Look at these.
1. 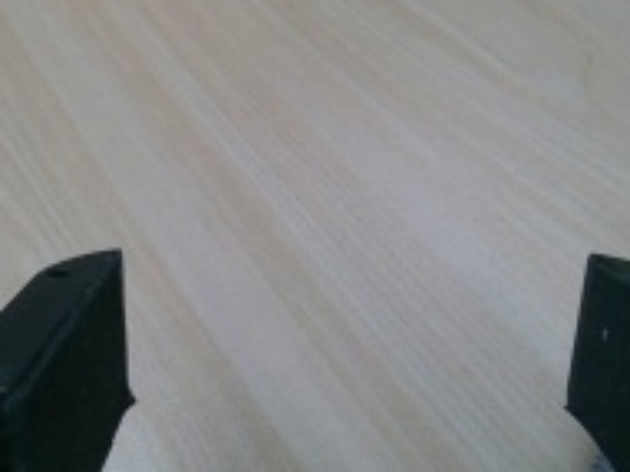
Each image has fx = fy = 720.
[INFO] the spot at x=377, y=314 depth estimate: 17 centimeters
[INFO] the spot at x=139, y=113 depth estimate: 22 centimeters
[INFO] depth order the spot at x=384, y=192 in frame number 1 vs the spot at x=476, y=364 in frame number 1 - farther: The spot at x=384, y=192 in frame number 1
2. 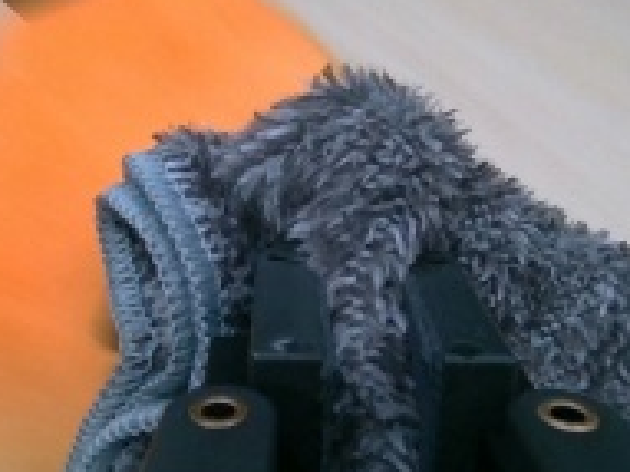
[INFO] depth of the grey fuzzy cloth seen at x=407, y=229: 10 centimeters
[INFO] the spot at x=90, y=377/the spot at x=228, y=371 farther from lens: The spot at x=90, y=377
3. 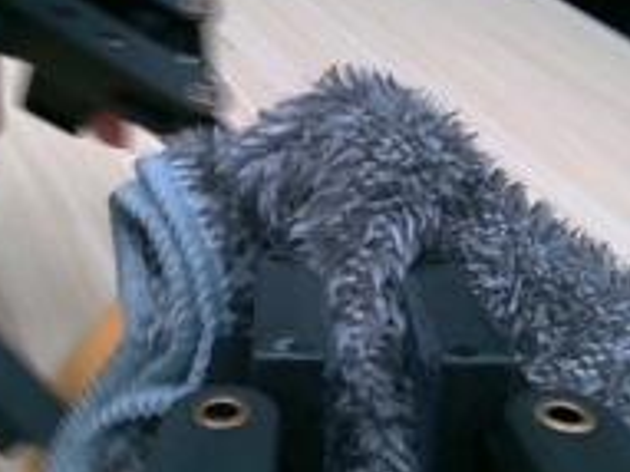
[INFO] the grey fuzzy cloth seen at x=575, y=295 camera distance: 10 centimeters
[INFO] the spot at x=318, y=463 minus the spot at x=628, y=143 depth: -37 centimeters
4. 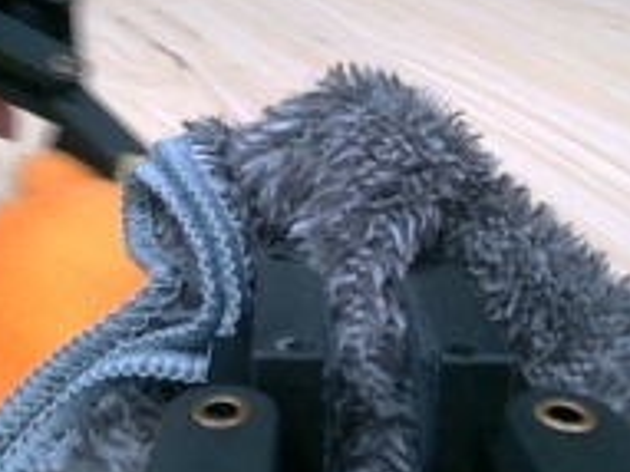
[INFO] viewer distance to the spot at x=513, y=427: 7 centimeters
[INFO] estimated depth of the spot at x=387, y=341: 9 centimeters
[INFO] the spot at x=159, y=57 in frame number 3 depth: 16 centimeters
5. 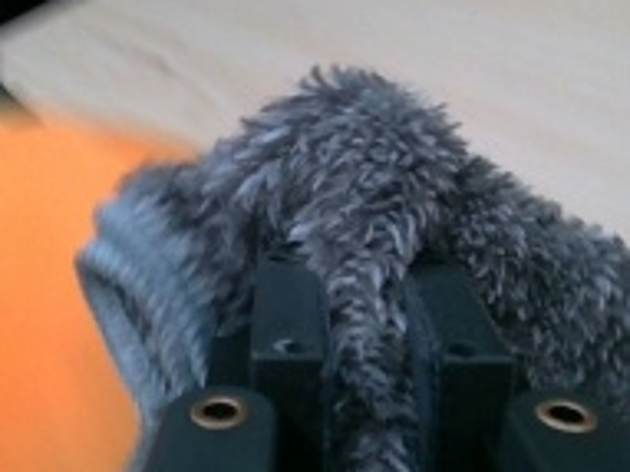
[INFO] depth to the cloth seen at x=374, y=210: 10 centimeters
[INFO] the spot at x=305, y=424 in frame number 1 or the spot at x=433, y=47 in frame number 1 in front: The spot at x=305, y=424 in frame number 1
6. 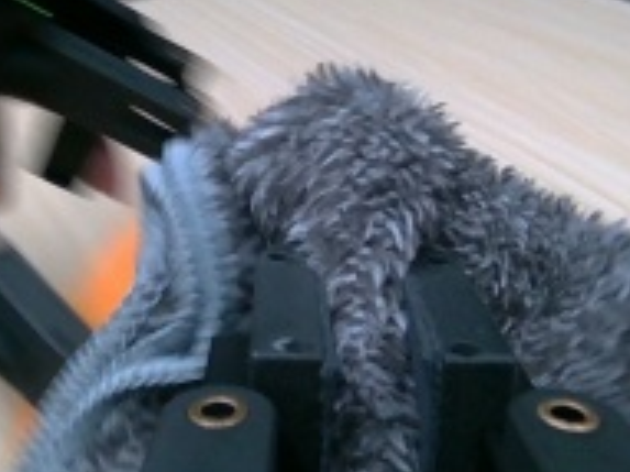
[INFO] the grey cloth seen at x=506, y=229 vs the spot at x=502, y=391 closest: The spot at x=502, y=391
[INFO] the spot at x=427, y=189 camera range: 10 centimeters
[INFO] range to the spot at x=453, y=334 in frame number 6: 8 centimeters
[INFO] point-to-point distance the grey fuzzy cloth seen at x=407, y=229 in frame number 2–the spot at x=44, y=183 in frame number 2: 8 centimeters
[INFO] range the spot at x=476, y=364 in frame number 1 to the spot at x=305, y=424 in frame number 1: 4 centimeters
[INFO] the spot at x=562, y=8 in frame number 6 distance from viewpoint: 55 centimeters
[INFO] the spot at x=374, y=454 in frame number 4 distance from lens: 8 centimeters
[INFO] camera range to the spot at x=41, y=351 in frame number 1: 7 centimeters
